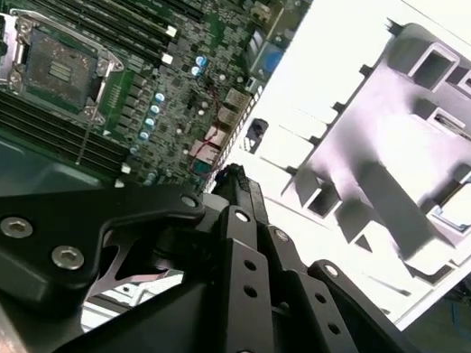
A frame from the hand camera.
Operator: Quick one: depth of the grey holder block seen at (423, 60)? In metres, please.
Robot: Maybe 0.287 m.
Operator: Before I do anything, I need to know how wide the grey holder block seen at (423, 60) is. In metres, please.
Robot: It's about 0.051 m across.
